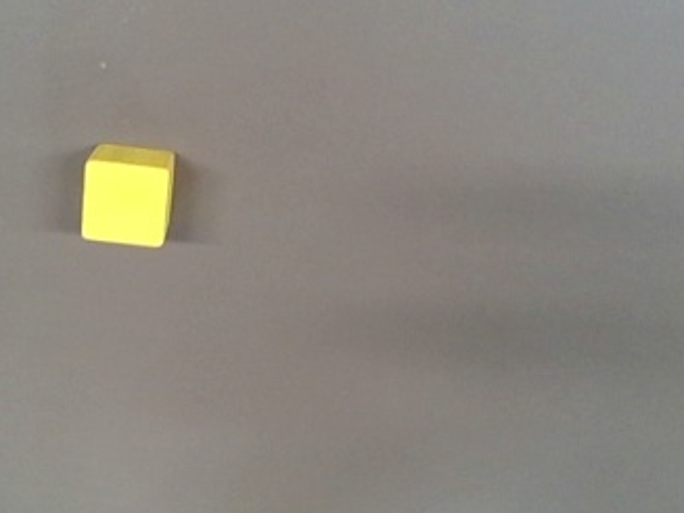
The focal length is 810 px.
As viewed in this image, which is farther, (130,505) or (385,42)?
(130,505)

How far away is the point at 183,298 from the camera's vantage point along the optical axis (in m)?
0.550

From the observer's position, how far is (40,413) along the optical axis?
22.35 inches

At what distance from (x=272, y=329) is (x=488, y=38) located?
0.781 feet

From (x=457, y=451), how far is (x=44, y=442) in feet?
1.003

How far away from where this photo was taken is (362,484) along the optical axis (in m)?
0.619

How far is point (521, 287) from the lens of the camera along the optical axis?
22.70 inches

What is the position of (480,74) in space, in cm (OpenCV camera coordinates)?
(8.5, -11.5, 52.2)

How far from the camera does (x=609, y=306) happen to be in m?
0.590

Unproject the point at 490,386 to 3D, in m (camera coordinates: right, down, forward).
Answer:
(0.106, 0.094, 0.601)

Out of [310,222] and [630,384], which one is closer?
[310,222]

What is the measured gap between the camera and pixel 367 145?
1.735 ft

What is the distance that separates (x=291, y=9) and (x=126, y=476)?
1.169ft

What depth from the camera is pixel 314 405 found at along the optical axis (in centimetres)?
59.0

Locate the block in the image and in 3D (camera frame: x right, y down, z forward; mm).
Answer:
(128,197), at (-127, -35, 469)

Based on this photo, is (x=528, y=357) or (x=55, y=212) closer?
(x=55, y=212)

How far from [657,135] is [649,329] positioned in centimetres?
14.1

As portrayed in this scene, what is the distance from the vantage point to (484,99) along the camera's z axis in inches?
20.76
